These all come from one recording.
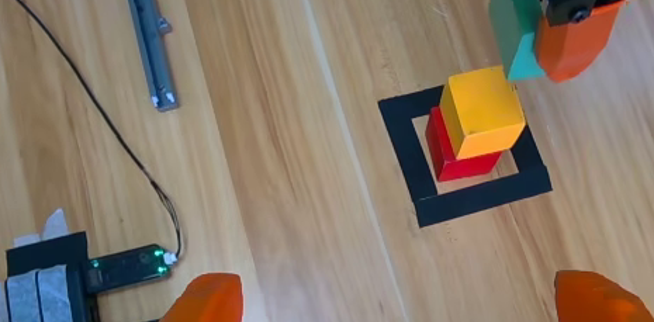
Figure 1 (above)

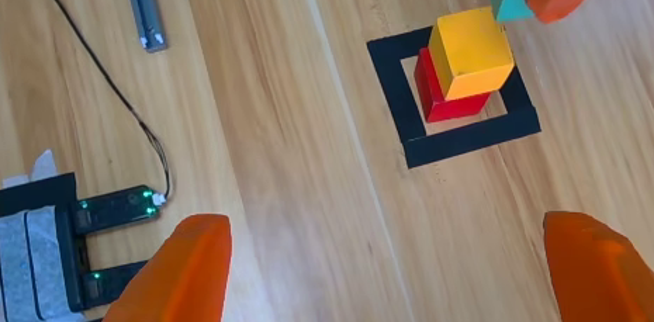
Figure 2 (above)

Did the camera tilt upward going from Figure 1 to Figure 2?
No.
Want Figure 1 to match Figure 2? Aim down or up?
Down.
